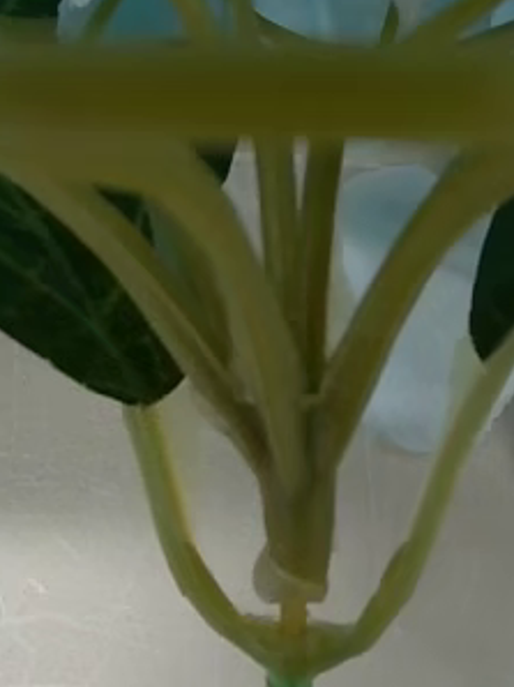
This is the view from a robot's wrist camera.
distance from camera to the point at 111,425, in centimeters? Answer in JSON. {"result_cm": 11.0}
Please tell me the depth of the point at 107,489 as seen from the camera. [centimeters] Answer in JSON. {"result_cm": 11.1}
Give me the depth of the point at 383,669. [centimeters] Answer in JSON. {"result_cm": 11.1}
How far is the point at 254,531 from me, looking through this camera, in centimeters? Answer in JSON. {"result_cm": 11.0}
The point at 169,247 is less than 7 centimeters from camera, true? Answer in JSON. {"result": false}
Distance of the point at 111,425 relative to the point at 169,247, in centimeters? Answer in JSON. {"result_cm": 2.9}
